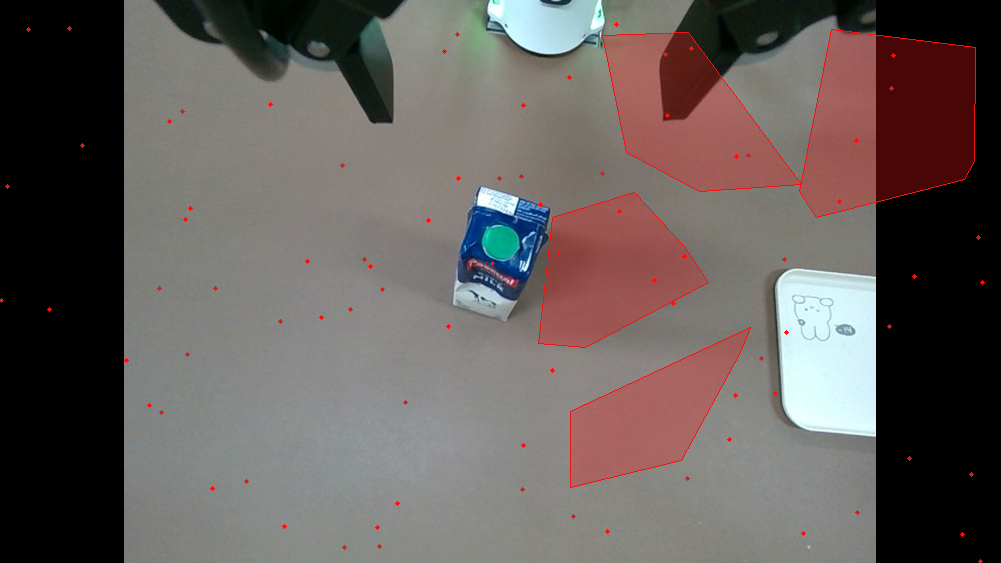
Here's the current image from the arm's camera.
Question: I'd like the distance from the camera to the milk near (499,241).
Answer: About 41.8 cm.

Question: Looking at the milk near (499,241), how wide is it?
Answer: About 7.0 cm.

